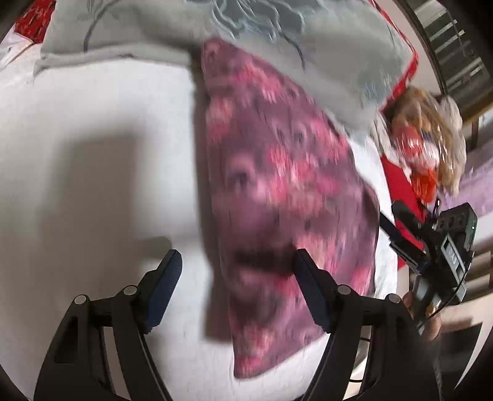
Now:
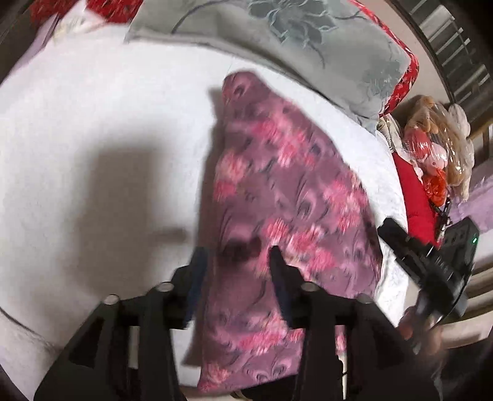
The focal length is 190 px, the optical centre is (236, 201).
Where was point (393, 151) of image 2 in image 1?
[382, 155]
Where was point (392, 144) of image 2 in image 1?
[380, 146]
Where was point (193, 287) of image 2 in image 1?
on the gripper
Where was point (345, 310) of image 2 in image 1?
on the gripper
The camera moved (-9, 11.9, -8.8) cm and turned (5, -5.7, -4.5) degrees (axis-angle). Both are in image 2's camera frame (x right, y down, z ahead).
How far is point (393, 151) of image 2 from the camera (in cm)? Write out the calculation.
Match in image 1: (382, 155)
Lens distortion: too large to triangulate
Estimated depth ≈ 52.3 cm
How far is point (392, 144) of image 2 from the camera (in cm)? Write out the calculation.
Match in image 1: (380, 146)
Lens distortion: too large to triangulate
Estimated depth ≈ 53.4 cm
